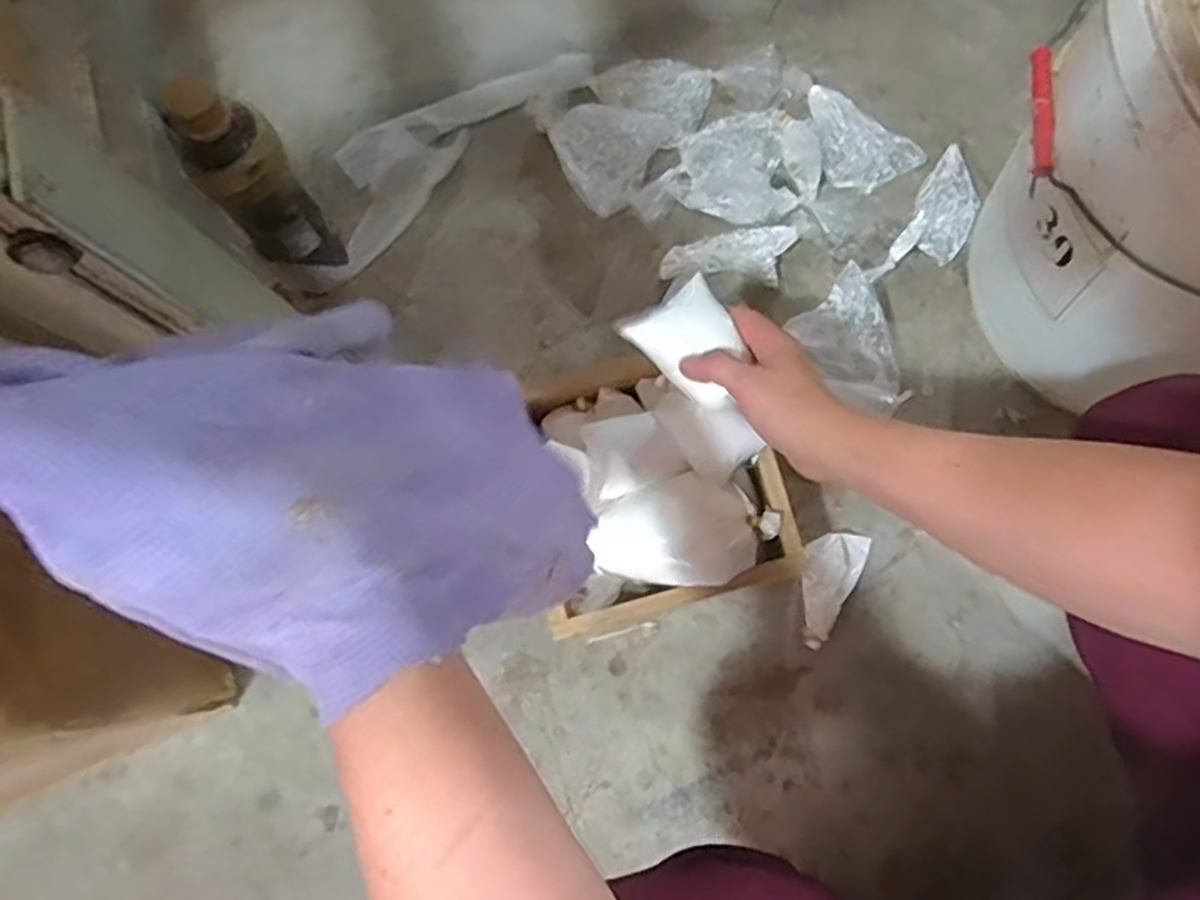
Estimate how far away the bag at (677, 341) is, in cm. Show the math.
Edges: (660, 303), (729, 403)
True size ~ 7.9 cm
Size in pixels = sqrt((729 - 660)**2 + (403 - 303)**2) = 121 px
Focal length ~ 810 px
Depth = focal length * true size / size in pixels = 810 * 7.9 / 121 = 52.9 cm
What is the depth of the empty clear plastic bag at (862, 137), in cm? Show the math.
Edges: (809, 88), (924, 165)
True size ~ 12.1 cm
Size in pixels = sqrt((924 - 809)**2 + (165 - 88)**2) = 138 px
Depth = focal length * true size / size in pixels = 810 * 12.1 / 138 = 71.0 cm
